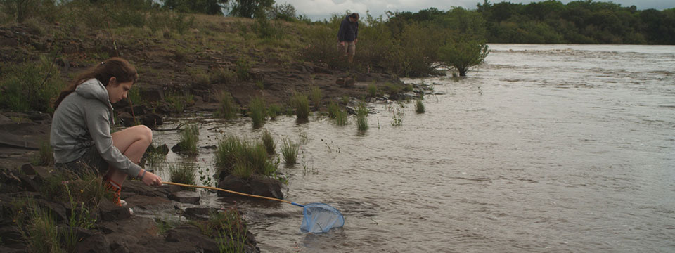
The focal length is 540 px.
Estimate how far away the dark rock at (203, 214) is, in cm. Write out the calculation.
Edges: (182, 213), (217, 213)
Real span ≈ 30.4 cm
Apparent span = 217 − 182 = 35 px
Depth = focal length × real span / apparent span = 540 × 30.4 / 35 = 469.0 cm
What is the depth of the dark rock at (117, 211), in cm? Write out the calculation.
Edges: (98, 205), (131, 215)
Real span ≈ 26.2 cm
Apparent span = √((131 − 98)² + (215 − 205)²) = 34 px
Depth = focal length × real span / apparent span = 540 × 26.2 / 34 = 416.1 cm
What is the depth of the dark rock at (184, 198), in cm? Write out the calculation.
Edges: (169, 195), (200, 198)
Real span ≈ 30.5 cm
Apparent span = √((200 − 169)² + (198 − 195)²) = 31 px
Depth = focal length × real span / apparent span = 540 × 30.5 / 31 = 531.3 cm
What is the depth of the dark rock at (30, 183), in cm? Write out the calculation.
Edges: (21, 175), (37, 191)
Real span ≈ 18.1 cm
Apparent span = √((37 − 21)² + (191 − 175)²) = 23 px
Depth = focal length × real span / apparent span = 540 × 18.1 / 23 = 425.0 cm
